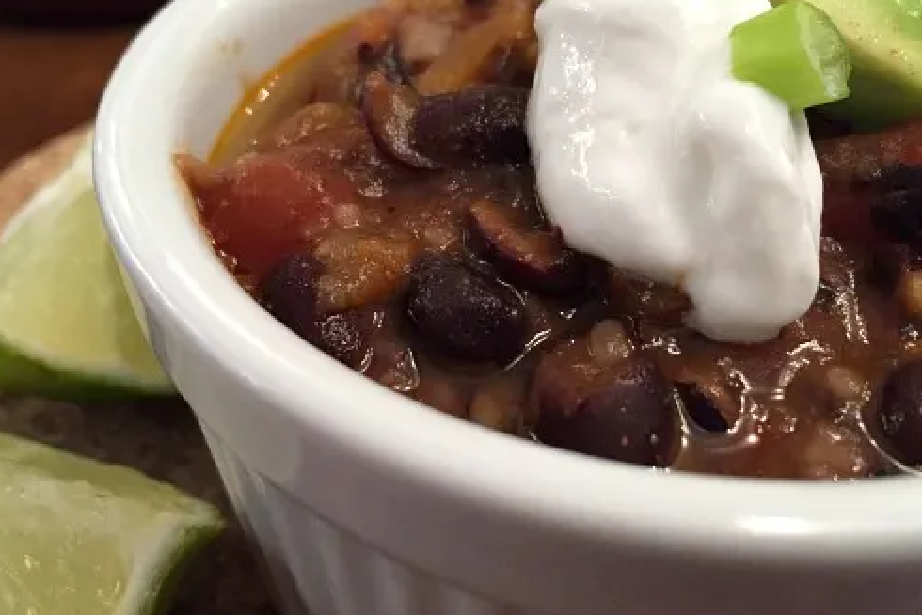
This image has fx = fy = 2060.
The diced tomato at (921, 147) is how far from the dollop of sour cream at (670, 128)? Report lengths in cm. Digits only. 2.4
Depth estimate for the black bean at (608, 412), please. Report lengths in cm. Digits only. 15.9
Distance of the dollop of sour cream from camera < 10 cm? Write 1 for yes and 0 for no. 0
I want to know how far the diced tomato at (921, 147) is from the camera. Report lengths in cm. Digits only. 17.6
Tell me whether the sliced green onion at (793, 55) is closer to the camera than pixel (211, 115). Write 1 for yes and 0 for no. 1
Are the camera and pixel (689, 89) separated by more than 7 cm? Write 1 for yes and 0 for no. 1
